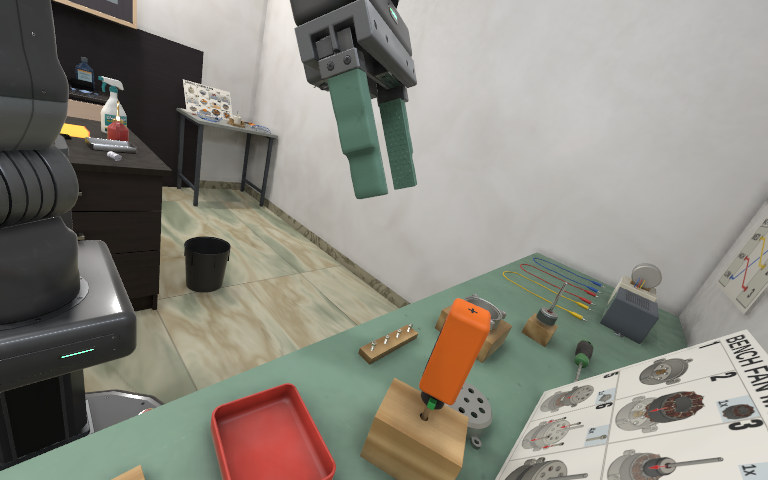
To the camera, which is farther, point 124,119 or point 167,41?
point 167,41

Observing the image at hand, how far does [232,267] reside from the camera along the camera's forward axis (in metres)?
2.140

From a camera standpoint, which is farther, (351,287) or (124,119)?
(351,287)

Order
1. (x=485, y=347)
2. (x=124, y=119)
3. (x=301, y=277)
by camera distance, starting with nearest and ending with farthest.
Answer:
(x=485, y=347) → (x=124, y=119) → (x=301, y=277)

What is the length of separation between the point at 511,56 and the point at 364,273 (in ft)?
5.690

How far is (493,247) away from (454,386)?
1.560m

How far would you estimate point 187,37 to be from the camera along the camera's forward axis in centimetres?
276.5

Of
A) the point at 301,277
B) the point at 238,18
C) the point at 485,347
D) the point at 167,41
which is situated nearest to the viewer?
the point at 485,347

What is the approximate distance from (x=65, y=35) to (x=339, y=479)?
11.506 feet

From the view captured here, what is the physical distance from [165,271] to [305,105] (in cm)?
183.0

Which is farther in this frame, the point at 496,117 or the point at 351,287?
the point at 351,287

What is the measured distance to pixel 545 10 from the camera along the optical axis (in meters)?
1.504

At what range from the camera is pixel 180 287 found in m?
1.796

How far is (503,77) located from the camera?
1.658 m

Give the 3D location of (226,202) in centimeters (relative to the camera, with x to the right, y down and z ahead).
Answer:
(-167.1, -39.8, 321.9)

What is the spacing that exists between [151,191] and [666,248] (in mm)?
2228

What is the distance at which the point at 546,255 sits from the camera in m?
1.590

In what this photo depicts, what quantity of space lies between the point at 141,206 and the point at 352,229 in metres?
1.453

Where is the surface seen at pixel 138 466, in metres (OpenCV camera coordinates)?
(-0.236, 0.218, 0.292)

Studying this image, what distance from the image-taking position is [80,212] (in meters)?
1.190

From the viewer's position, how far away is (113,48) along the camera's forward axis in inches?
96.92

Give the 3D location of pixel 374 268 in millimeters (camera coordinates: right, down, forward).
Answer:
(-75, 226, 2410)

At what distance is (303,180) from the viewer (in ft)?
9.625
